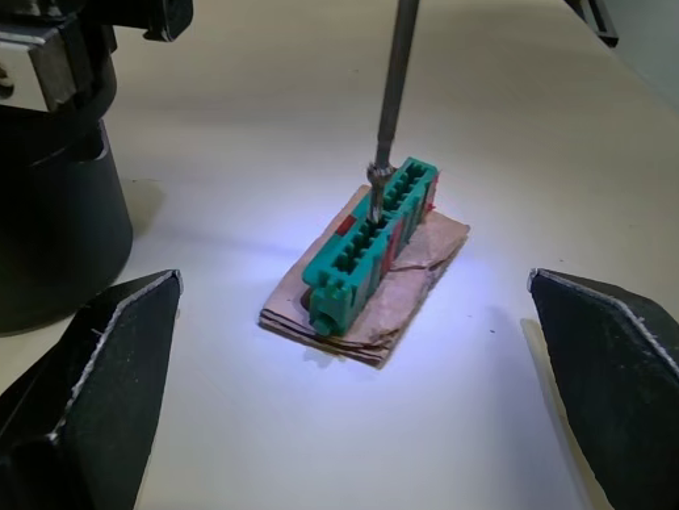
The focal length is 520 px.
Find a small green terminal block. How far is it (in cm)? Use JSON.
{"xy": [344, 275], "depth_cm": 9.6}
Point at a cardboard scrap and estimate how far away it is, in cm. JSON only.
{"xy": [438, 239], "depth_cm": 12.2}
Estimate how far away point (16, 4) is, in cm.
6.2
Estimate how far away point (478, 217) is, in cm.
13.0
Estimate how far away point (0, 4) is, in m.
0.062
